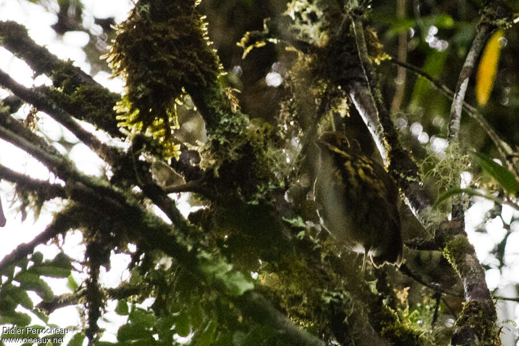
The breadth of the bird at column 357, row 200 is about 0.063 meters.
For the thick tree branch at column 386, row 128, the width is 0.018 meters.
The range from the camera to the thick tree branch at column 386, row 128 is 0.478 meters.
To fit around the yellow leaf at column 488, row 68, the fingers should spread 0.015 meters.
